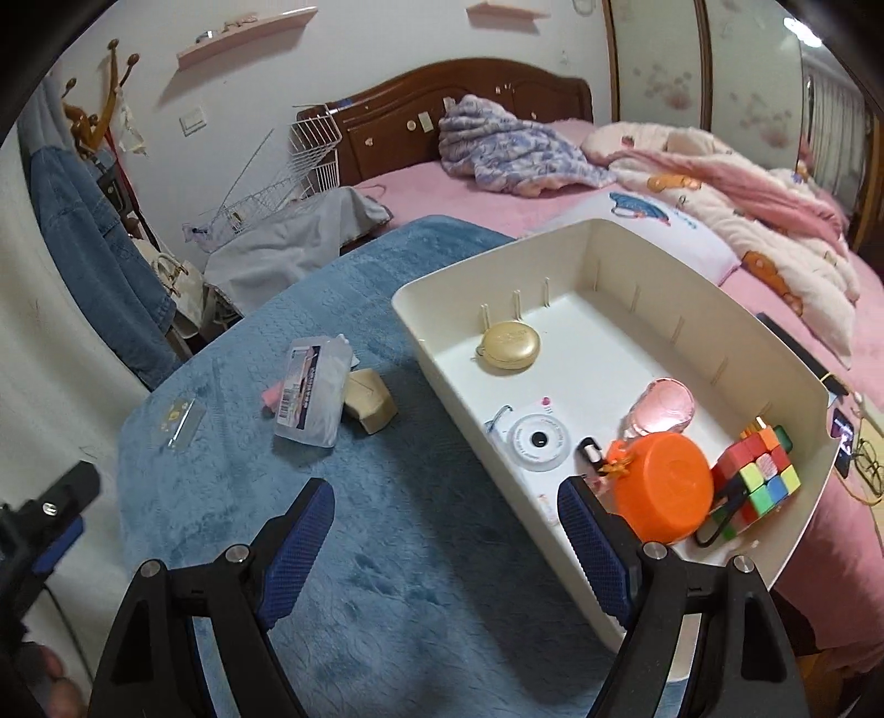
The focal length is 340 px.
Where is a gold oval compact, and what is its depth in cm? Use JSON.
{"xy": [511, 345], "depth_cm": 30.3}
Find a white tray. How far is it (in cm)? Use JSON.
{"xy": [627, 317], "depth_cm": 32.0}
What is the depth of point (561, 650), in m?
0.159
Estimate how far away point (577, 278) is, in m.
0.343
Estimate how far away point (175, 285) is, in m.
0.663
